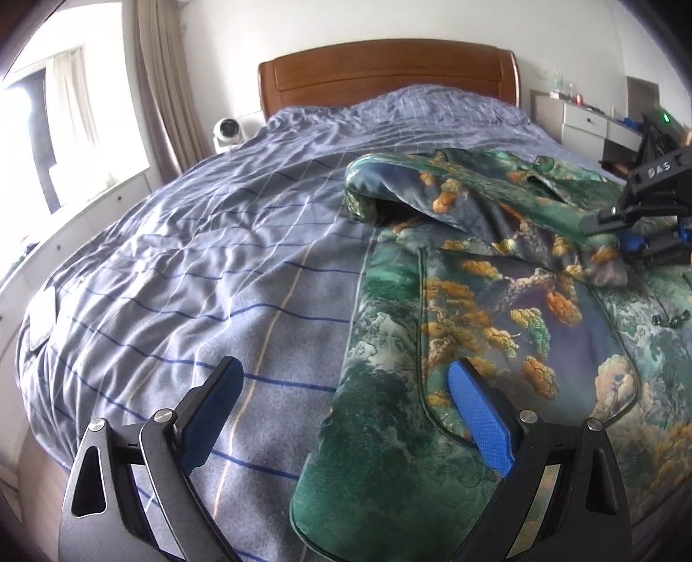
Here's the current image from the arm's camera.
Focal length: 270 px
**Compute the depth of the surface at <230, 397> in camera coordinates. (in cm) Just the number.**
9.4

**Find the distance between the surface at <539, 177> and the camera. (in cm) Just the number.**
27.2

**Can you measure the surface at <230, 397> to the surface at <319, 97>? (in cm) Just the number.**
189.3

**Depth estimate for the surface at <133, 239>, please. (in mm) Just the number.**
362

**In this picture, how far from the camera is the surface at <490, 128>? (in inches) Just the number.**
35.7

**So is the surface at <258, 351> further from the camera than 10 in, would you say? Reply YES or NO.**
NO

